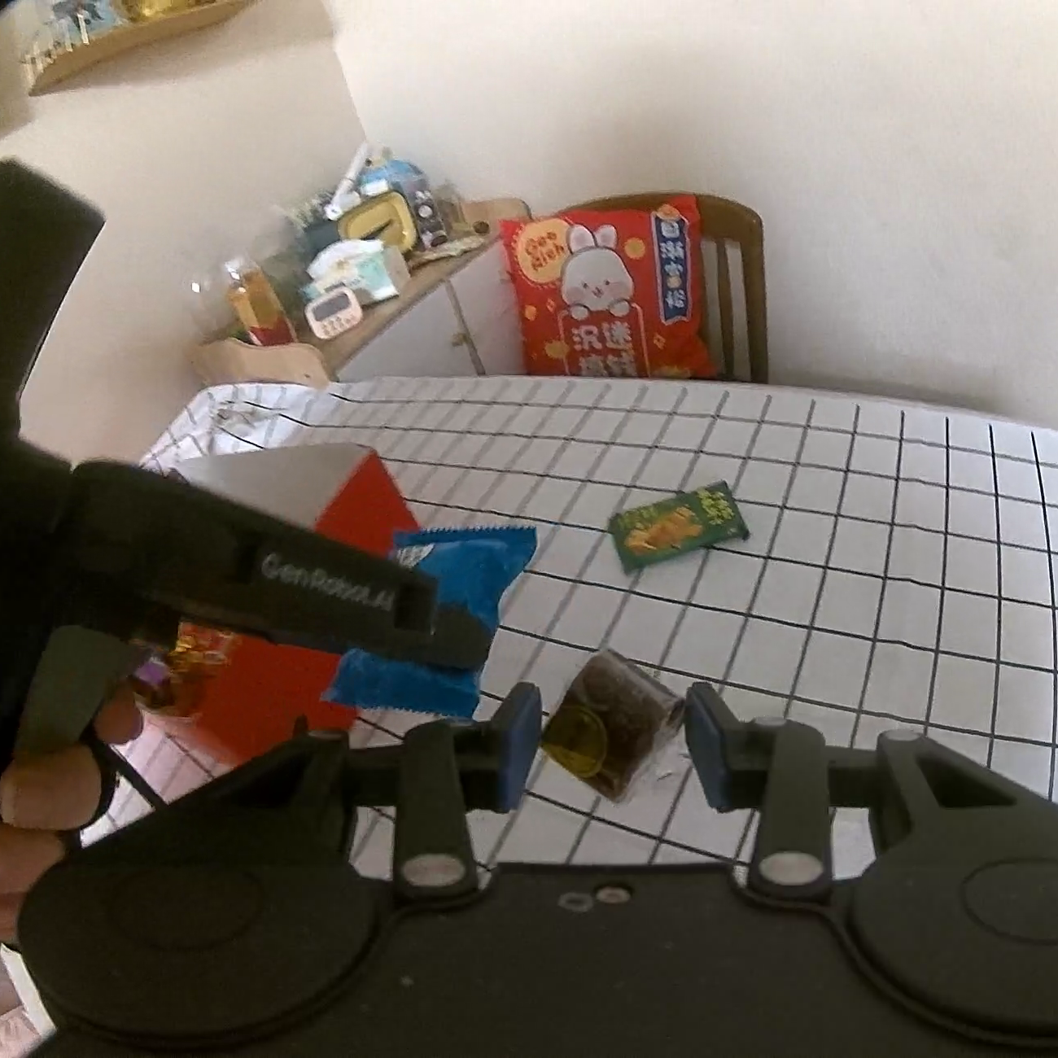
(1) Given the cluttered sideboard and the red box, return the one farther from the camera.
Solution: The cluttered sideboard, by depth.
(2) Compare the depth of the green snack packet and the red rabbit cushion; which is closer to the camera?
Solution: Going with the green snack packet.
